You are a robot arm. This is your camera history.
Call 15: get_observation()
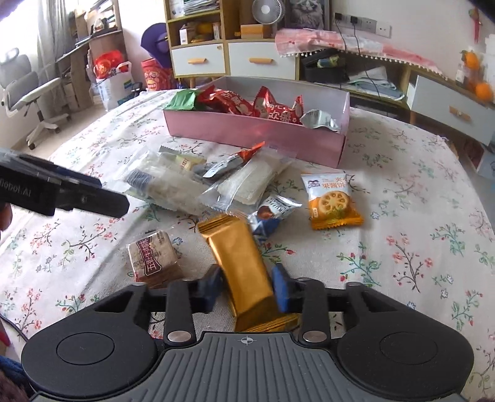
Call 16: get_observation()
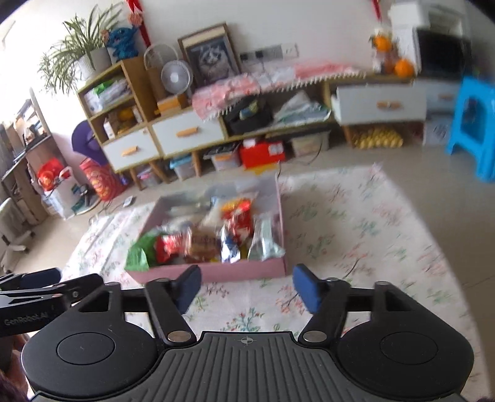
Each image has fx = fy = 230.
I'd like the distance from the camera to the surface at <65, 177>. Estimated at 134.6 centimetres.
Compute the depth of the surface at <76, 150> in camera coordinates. 111.6 centimetres, roughly.
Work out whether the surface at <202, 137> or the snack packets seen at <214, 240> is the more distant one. The more distant is the surface at <202, 137>.
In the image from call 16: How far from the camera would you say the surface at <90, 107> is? Its depth is about 99.6 centimetres.
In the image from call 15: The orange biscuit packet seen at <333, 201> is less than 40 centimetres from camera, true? Yes
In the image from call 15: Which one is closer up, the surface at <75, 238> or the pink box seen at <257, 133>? Looks like the surface at <75, 238>.
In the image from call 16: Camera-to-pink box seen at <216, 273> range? Around 30.0 centimetres.
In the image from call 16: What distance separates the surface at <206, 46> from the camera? Roughly 98.5 centimetres from the viewpoint.
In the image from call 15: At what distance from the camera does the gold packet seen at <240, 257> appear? The depth is 13.0 centimetres.
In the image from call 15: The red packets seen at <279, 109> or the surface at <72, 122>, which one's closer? Should be the red packets seen at <279, 109>.
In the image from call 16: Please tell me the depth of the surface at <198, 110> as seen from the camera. Approximately 99.7 centimetres.
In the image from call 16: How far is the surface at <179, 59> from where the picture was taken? Maybe 102.8 centimetres.
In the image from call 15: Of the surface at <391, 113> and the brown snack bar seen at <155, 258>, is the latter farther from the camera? No
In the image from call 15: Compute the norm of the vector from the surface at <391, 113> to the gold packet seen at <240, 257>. Around 112.8 centimetres, point to point.
